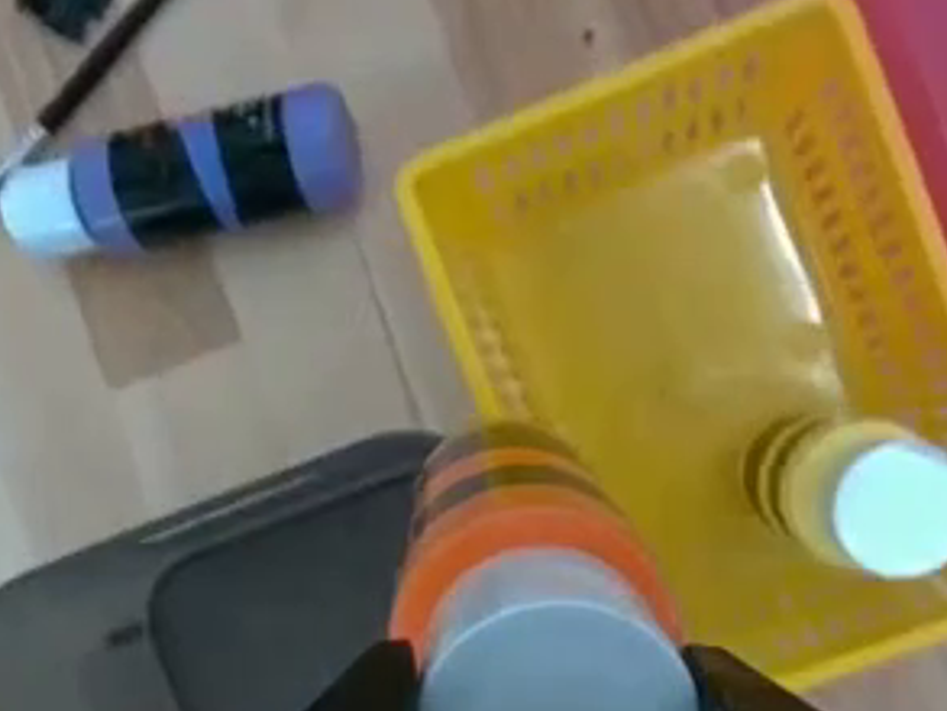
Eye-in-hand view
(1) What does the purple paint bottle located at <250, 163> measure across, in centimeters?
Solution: Probably around 3.0 centimeters.
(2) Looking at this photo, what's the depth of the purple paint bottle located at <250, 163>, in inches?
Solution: About 11.2 inches.
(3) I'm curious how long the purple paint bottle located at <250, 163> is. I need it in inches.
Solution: Probably 4.1 inches.
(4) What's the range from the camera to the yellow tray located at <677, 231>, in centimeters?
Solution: It's roughly 30.0 centimeters from the lens.
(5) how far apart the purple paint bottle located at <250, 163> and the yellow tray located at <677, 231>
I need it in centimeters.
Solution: 12.1 centimeters
